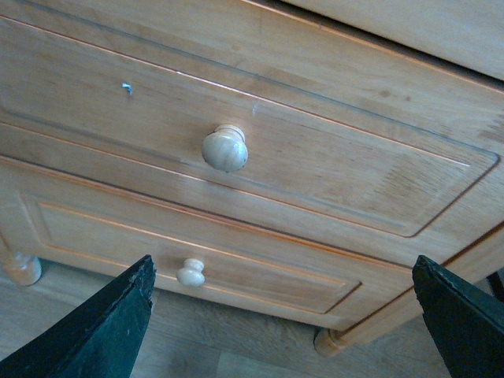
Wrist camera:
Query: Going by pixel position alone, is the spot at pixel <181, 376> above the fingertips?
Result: No.
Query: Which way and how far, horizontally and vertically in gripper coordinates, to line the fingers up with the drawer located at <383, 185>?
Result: Right 7.2 cm; down 2.2 cm.
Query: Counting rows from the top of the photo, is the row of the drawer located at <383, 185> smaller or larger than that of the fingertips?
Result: Smaller.
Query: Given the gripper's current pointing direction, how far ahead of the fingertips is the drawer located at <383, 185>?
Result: 9.3 cm.
